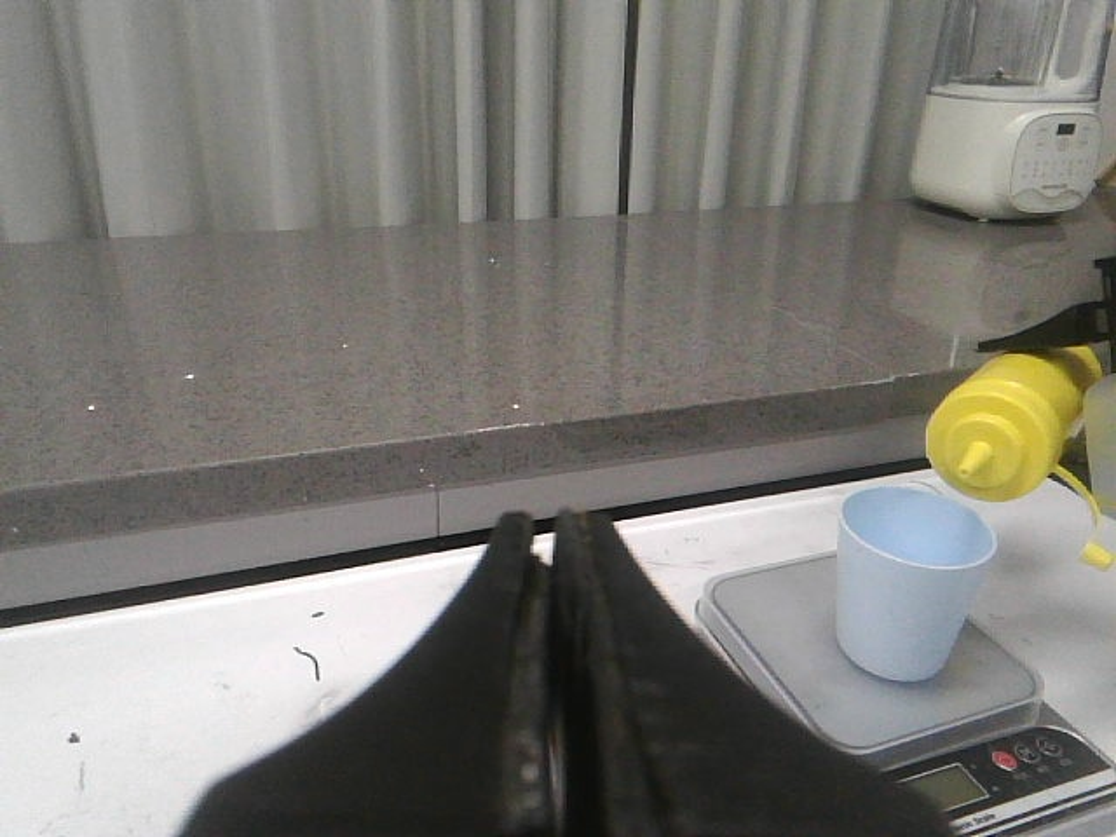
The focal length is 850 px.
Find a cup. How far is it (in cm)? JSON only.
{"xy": [909, 581], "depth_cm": 41.9}
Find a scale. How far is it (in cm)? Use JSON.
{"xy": [872, 687], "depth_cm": 45.4}
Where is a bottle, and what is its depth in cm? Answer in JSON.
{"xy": [1003, 424], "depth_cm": 44.0}
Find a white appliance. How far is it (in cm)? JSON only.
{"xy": [1022, 122], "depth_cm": 114.2}
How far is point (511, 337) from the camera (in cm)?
76.8
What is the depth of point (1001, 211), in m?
1.20
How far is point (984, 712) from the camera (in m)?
0.44
